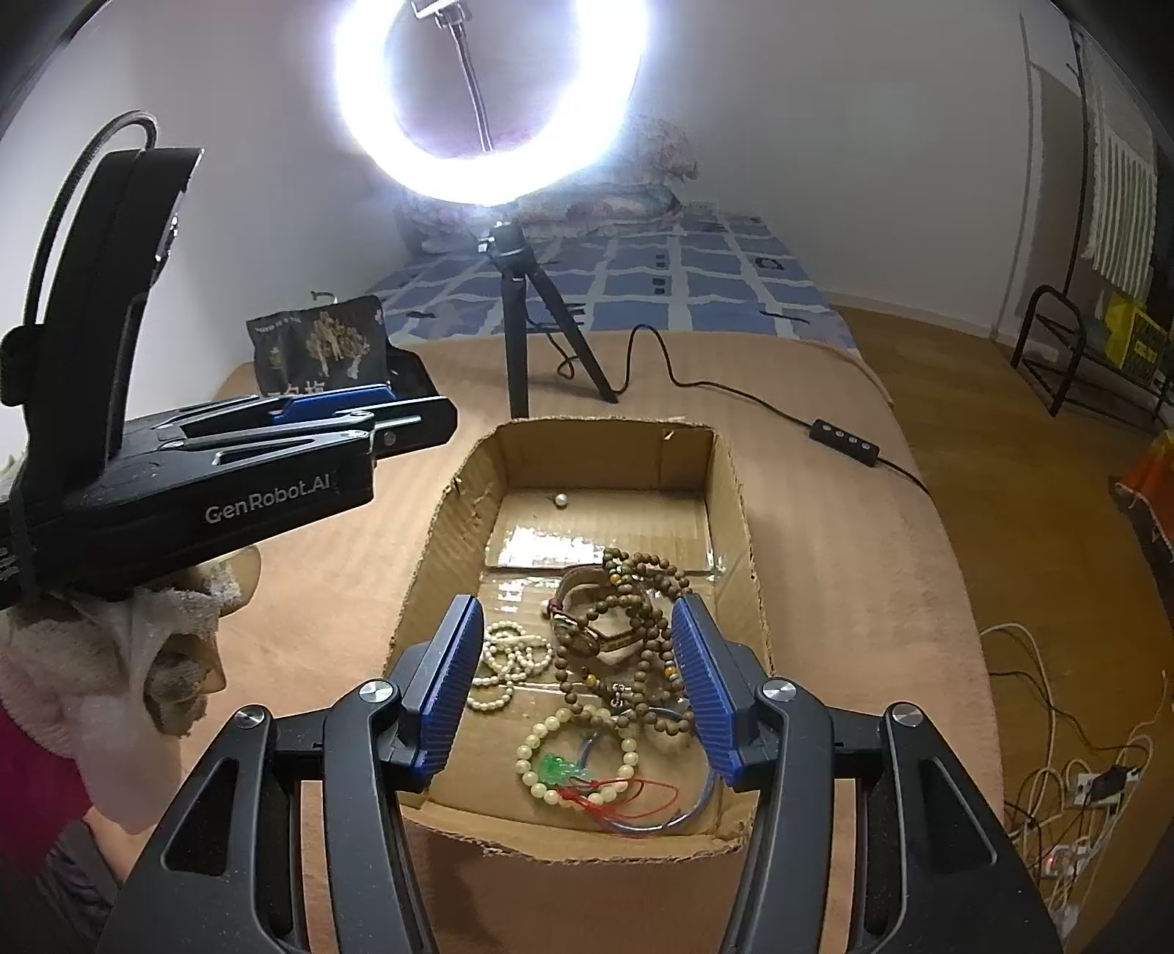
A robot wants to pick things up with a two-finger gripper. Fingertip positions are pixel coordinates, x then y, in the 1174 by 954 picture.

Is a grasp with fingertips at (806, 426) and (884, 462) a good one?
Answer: Yes

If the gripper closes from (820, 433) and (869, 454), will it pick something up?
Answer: No

